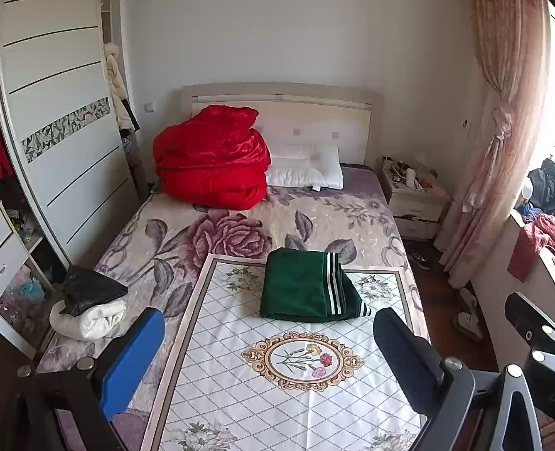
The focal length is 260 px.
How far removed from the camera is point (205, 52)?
1.44 meters

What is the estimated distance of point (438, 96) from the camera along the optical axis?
57.08 inches

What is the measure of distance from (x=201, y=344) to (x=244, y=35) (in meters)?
1.79

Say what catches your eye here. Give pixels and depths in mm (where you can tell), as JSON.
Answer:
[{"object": "wardrobe", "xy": [54, 118]}, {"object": "black bag", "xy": [93, 289], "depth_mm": 695}]

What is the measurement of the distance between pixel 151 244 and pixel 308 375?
0.87m

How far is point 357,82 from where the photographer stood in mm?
1478

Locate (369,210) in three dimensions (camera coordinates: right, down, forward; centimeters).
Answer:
(50.1, -8.4, 132.6)

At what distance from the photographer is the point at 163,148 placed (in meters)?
1.23

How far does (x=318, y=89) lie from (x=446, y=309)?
1.65 m

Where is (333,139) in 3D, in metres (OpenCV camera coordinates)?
(0.391, -0.595, 1.655)

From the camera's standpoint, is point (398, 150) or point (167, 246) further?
point (398, 150)

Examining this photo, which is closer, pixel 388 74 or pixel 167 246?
pixel 167 246

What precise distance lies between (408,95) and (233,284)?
1701 millimetres

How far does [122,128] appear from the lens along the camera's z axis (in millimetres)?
1572

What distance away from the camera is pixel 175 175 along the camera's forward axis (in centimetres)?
118.1

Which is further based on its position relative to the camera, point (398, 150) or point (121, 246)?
point (398, 150)

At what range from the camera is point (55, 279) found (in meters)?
1.21

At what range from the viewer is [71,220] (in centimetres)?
122.5
